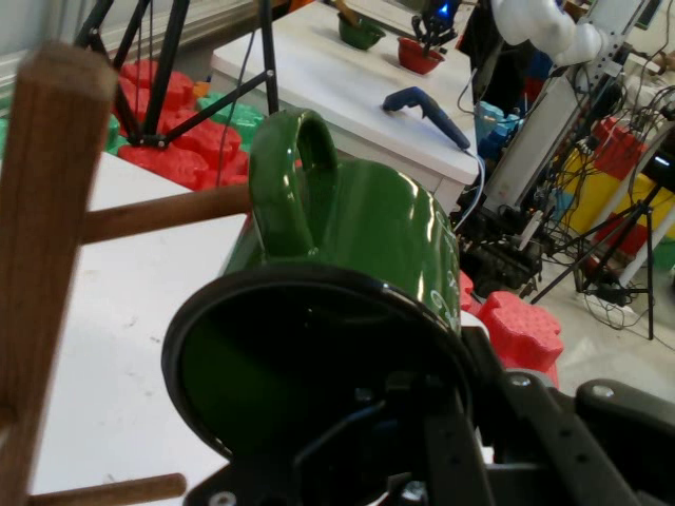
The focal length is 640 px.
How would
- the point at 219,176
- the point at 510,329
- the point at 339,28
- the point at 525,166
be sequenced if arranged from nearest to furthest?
the point at 510,329 < the point at 219,176 < the point at 339,28 < the point at 525,166

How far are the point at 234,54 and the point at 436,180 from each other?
49.1 centimetres

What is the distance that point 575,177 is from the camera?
2.934m

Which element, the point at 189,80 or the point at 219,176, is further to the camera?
the point at 189,80

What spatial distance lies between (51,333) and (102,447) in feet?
1.027

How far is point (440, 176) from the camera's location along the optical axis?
1.317 m

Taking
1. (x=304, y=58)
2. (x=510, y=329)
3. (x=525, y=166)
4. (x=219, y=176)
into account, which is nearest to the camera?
(x=510, y=329)

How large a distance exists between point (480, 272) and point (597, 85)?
66.6cm

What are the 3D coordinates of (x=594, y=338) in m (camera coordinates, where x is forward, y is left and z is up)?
(2.269, -0.905, -0.305)

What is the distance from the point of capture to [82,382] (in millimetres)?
503

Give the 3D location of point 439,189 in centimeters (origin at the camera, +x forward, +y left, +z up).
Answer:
(132.9, -21.1, 13.3)

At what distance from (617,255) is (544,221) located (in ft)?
2.921

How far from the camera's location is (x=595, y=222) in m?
3.043

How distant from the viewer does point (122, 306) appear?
591 mm

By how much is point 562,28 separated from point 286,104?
660 mm

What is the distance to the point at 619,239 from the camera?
2.270m

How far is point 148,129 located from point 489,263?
1.329 meters

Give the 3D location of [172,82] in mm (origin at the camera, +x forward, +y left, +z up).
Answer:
(1241, 319, 329)

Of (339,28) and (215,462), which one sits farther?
(339,28)

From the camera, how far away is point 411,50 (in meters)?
1.818

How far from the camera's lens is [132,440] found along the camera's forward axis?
47.6 centimetres

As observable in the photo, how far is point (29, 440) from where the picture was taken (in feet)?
0.662

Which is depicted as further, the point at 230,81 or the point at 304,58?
the point at 304,58
